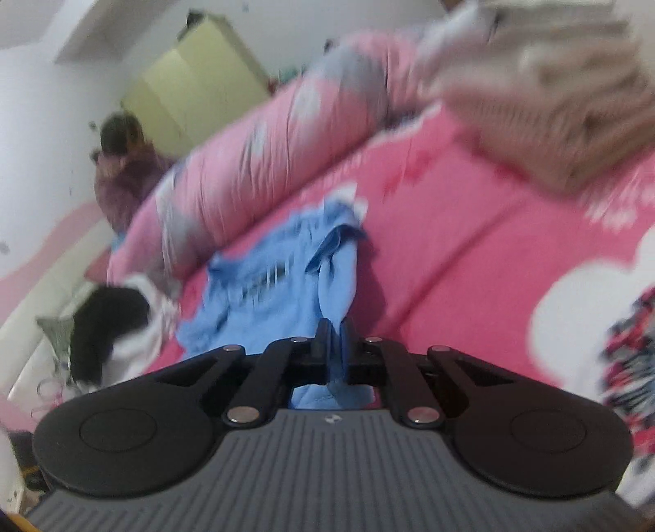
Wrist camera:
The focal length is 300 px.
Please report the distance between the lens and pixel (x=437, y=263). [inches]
12.1

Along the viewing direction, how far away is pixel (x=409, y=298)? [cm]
29.2

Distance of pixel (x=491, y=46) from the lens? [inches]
7.4

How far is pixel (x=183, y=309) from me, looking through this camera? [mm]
683

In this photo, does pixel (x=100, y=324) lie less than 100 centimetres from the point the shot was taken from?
yes

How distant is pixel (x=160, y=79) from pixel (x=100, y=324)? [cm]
220.4

